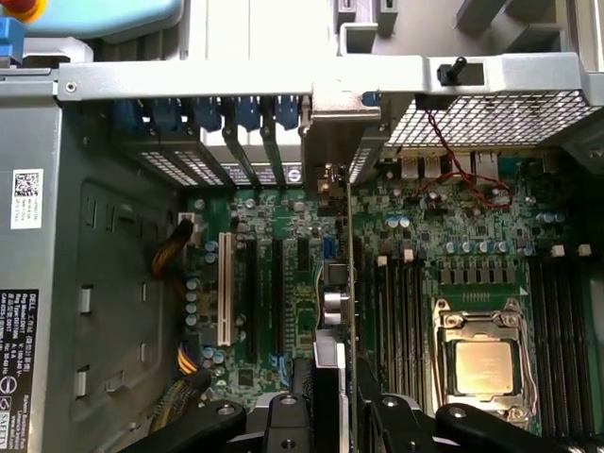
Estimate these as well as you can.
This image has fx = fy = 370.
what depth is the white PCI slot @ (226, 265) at About 28.9 cm
